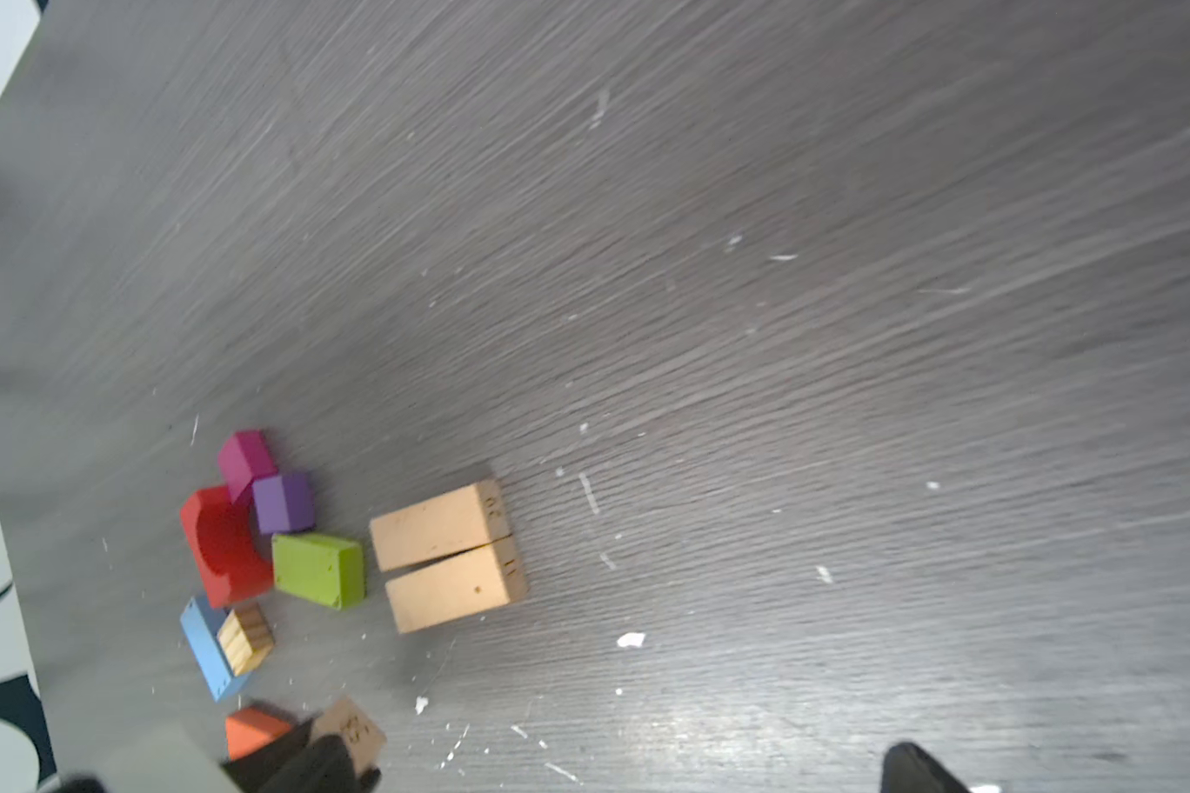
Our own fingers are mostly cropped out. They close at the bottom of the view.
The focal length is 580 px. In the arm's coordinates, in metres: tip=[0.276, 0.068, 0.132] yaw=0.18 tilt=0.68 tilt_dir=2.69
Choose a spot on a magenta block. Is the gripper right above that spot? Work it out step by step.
Magenta block: at (243, 459)
Going straight down, the gripper lands at: (810, 567)
Gap right in the picture ≈ -0.311 m
Gap up in the picture ≈ 0.019 m
Picture right, in the arm's axes = (cos(yaw), sin(yaw)) = (cos(0.18), sin(0.18)) = (0.984, 0.179)
Picture up, in the arm's axes = (-sin(yaw), cos(yaw)) = (-0.179, 0.984)
Move = gap right · picture right + gap up · picture up = -0.311 · (0.984, 0.179) + 0.019 · (-0.179, 0.984) = (-0.309, -0.037) m
Target = tip + move = (0.276, 0.068) + (-0.309, -0.037) = (-0.033, 0.031) m
Distance to move = √((-0.309)² + (-0.037)²) = 0.311 m
Lined up (within 0.02 m)? 0.311 ≥ 0.02, so no
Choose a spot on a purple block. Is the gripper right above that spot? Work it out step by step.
Purple block: at (284, 499)
Going straight down, the gripper lands at: (810, 567)
Gap right in the picture ≈ -0.273 m
Gap up in the picture ≈ 0.000 m
Picture right, in the arm's axes = (cos(yaw), sin(yaw)) = (cos(0.18), sin(0.18)) = (0.984, 0.179)
Picture up, in the arm's axes = (-sin(yaw), cos(yaw)) = (-0.179, 0.984)
Move = gap right · picture right + gap up · picture up = -0.273 · (0.984, 0.179) + 0.000 · (-0.179, 0.984) = (-0.269, -0.049) m
Target = tip + move = (0.276, 0.068) + (-0.269, -0.049) = (0.007, 0.019) m
Distance to move = √((-0.269)² + (-0.049)²) = 0.273 m
Lined up (within 0.02 m)? 0.273 ≥ 0.02, so no
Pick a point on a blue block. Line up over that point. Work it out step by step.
Blue block: at (203, 629)
Going straight down, the gripper lands at: (810, 567)
Gap right in the picture ≈ -0.376 m
Gap up in the picture ≈ -0.090 m
Picture right, in the arm's axes = (cos(yaw), sin(yaw)) = (cos(0.18), sin(0.18)) = (0.984, 0.179)
Picture up, in the arm's axes = (-sin(yaw), cos(yaw)) = (-0.179, 0.984)
Move = gap right · picture right + gap up · picture up = -0.376 · (0.984, 0.179) + (-0.090) · (-0.179, 0.984) = (-0.354, -0.156) m
Target = tip + move = (0.276, 0.068) + (-0.354, -0.156) = (-0.078, -0.088) m
Distance to move = √((-0.354)² + (-0.156)²) = 0.387 m
Already lined up (within 0.02 m)? 0.387 ≥ 0.02, so no
